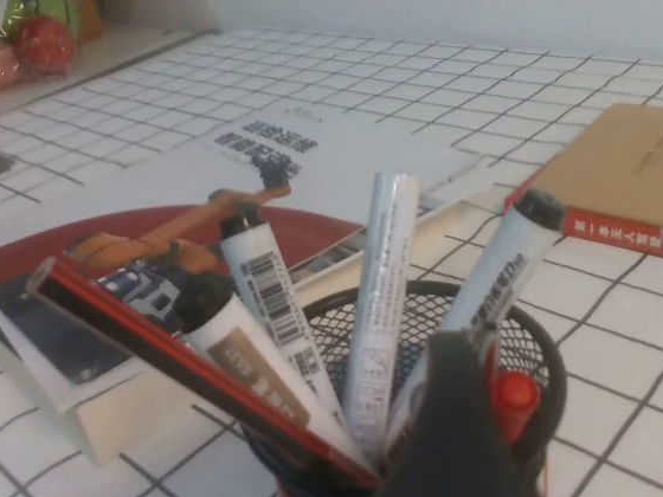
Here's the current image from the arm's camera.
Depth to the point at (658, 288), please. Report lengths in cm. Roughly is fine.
38 centimetres
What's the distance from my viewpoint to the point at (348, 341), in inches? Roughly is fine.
9 inches
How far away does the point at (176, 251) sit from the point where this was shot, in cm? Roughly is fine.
40 centimetres
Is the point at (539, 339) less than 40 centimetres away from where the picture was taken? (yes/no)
yes
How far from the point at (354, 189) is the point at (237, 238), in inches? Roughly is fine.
10 inches
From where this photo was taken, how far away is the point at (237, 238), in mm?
202 millimetres
